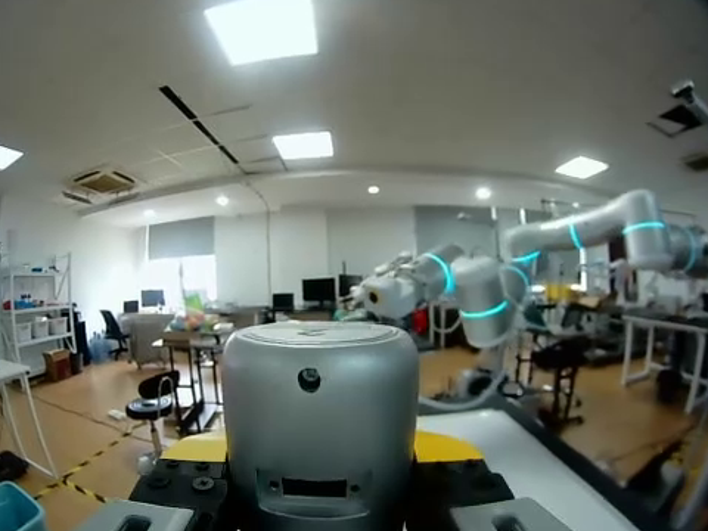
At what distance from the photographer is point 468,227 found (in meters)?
5.176

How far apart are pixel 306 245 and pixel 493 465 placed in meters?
4.617

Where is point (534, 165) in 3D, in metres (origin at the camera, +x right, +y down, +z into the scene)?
(2.496, -1.422, 3.645)

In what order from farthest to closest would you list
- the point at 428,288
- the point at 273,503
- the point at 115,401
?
the point at 115,401 → the point at 428,288 → the point at 273,503

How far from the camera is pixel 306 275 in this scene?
15.957 feet

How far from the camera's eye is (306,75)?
2018 millimetres

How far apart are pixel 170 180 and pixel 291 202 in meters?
1.967

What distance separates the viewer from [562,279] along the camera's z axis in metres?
4.150

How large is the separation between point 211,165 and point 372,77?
2.341m

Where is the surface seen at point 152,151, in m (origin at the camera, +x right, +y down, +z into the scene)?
(-2.099, -1.296, 2.681)

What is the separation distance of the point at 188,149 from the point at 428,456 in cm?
356.9

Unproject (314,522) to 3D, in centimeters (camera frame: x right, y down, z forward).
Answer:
(-0.8, 6.3, 5.7)

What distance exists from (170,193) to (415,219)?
381.3cm

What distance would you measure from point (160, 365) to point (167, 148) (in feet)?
9.555

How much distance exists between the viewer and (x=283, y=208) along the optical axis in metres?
4.911

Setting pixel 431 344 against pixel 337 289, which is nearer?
pixel 431 344

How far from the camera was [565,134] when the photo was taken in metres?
2.623

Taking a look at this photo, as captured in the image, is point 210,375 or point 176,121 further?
point 210,375

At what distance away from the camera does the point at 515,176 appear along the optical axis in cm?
404.6

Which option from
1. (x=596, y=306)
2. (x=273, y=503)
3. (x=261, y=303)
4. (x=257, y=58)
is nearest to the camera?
(x=273, y=503)

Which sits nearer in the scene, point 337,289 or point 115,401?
point 115,401

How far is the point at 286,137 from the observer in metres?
2.974

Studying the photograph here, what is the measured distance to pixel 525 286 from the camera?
684mm
